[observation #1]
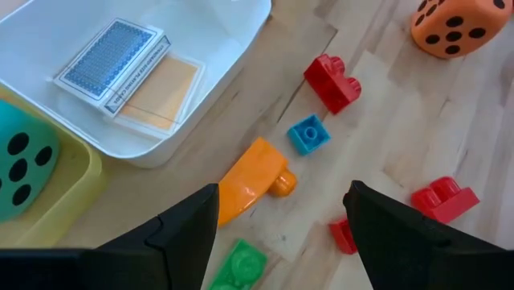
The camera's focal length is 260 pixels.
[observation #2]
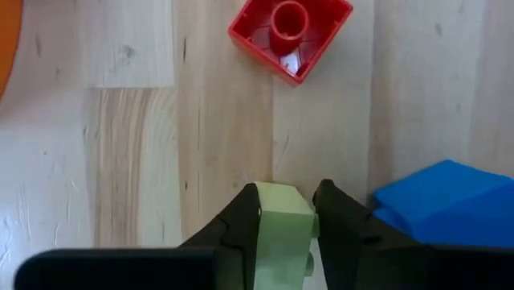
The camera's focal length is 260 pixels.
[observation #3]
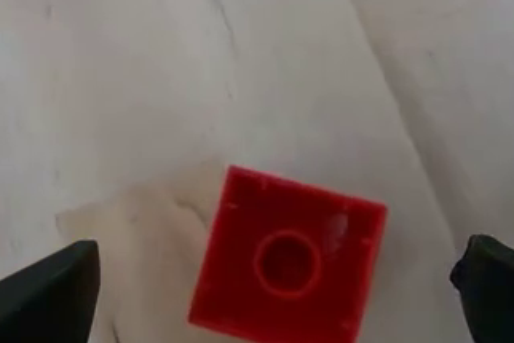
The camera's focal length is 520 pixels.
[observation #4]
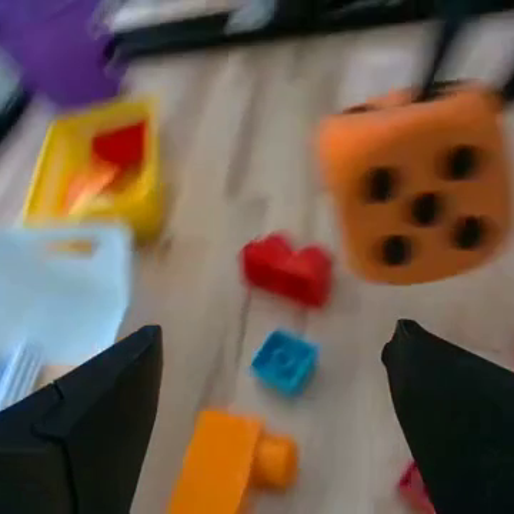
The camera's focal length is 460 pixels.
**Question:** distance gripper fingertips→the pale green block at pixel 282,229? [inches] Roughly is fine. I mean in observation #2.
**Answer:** About 1 inch

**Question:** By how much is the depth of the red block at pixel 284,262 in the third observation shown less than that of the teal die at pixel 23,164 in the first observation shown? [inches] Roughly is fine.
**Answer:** 3 inches

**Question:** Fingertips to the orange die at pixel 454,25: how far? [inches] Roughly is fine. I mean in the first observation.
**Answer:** About 14 inches

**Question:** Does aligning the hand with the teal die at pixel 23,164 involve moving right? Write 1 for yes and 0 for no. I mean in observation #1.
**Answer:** 0

